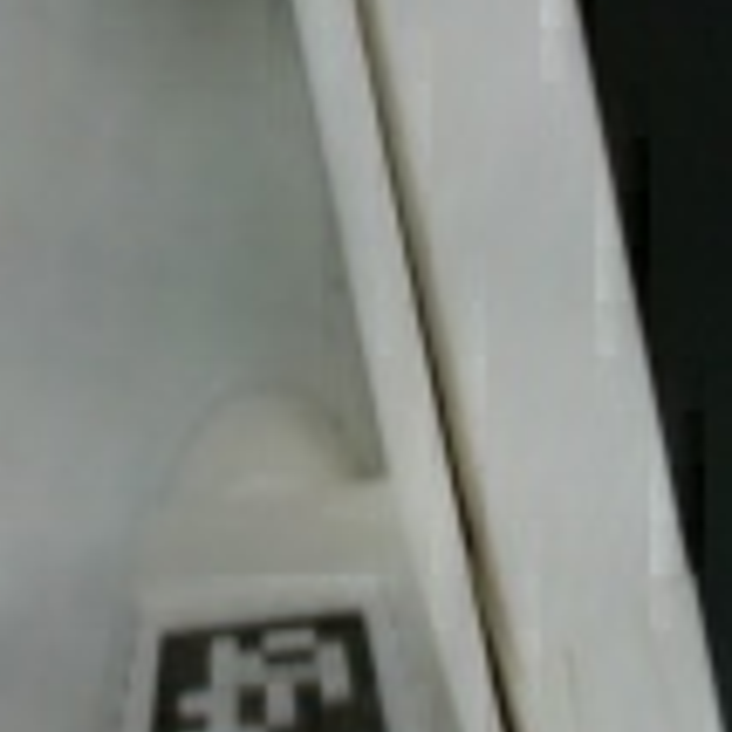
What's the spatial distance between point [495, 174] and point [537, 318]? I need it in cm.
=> Point [537, 318] lies at a distance from point [495, 174] of about 1.0 centimeters.
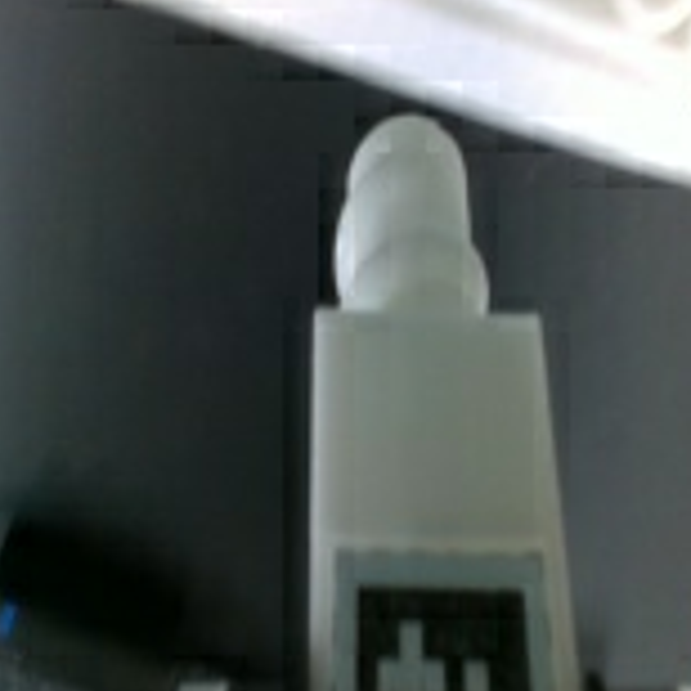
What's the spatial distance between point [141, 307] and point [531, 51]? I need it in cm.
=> Point [531, 51] lies at a distance from point [141, 307] of about 20.8 centimeters.
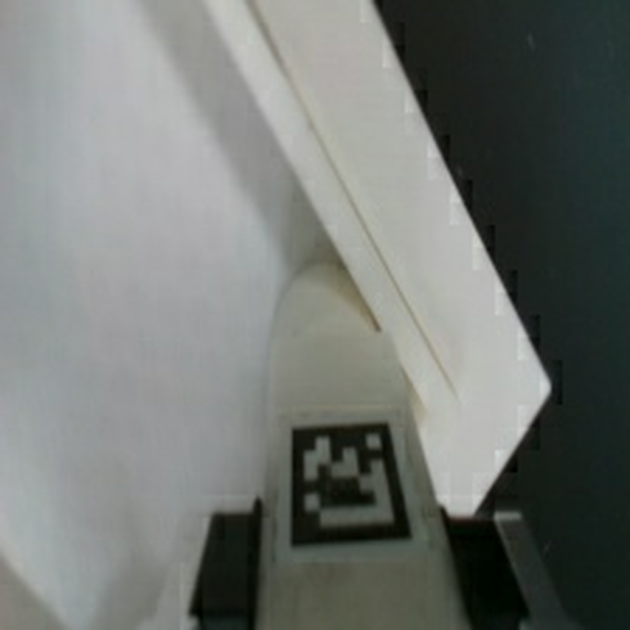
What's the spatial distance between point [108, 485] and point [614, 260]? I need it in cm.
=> Point [614, 260] lies at a distance from point [108, 485] of about 17.8 centimeters.
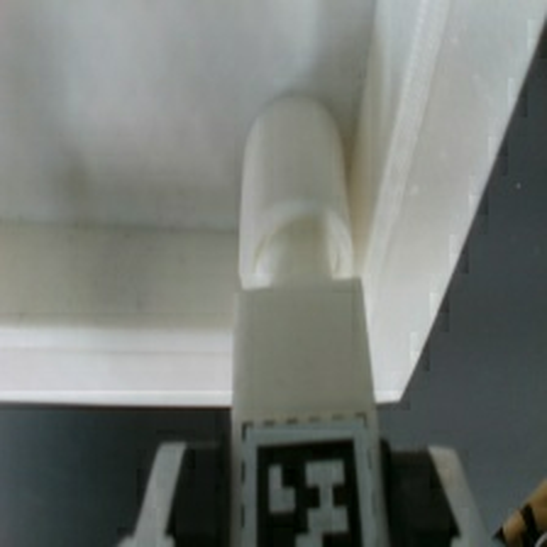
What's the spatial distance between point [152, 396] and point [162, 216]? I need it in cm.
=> Point [162, 216] lies at a distance from point [152, 396] of about 3.7 centimeters.
